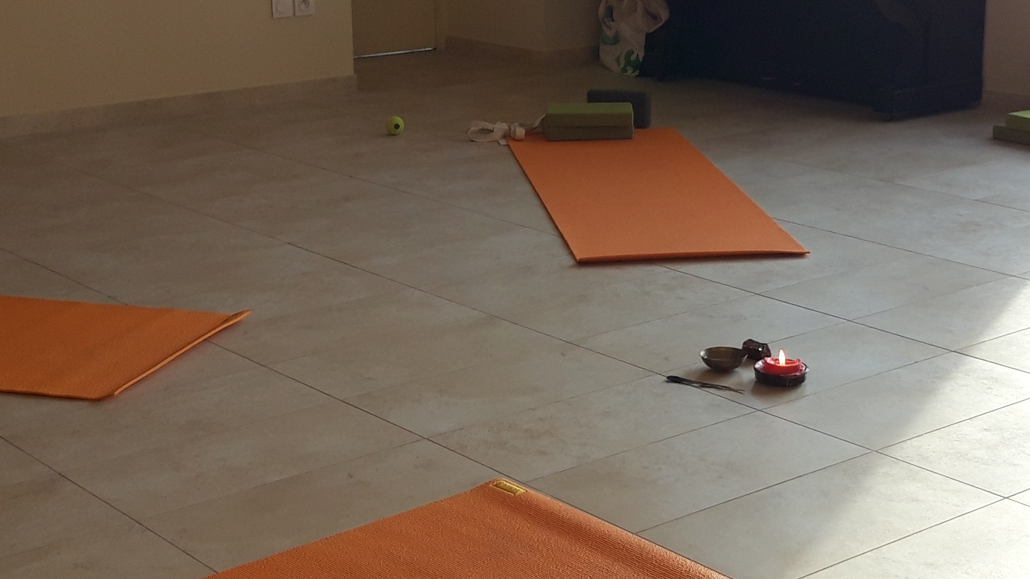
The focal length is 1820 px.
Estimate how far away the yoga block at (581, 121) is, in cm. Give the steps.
Endpoints: (541, 122), (633, 120)
Real span ≈ 32.9 cm
Span in pixels = sqrt((633 - 541)^2 + (122 - 120)^2) = 92 px
Depth = focal length * real span / span in pixels = 1820 * 32.9 / 92 = 650.8 cm
